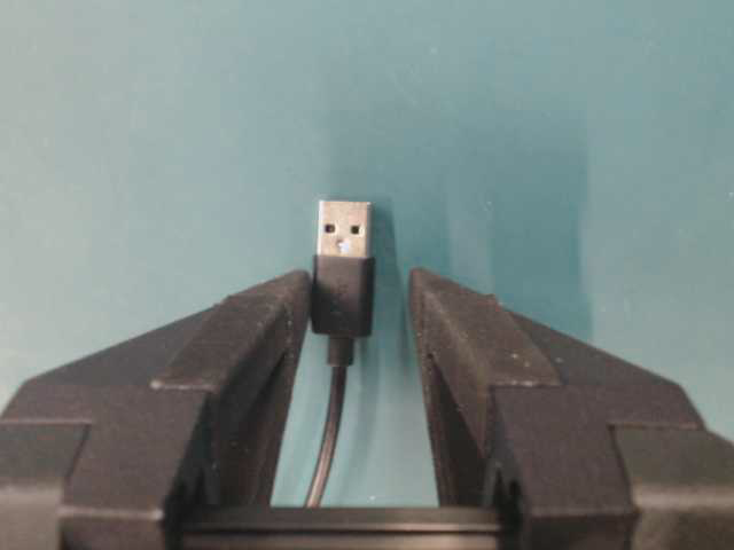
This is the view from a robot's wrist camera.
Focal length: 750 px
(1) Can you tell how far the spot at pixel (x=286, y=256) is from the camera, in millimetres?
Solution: 155 mm
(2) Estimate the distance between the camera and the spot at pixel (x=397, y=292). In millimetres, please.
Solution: 160 mm
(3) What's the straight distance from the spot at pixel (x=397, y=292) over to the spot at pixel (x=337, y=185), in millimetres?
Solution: 26 mm
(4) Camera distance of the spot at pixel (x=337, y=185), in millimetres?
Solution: 153 mm
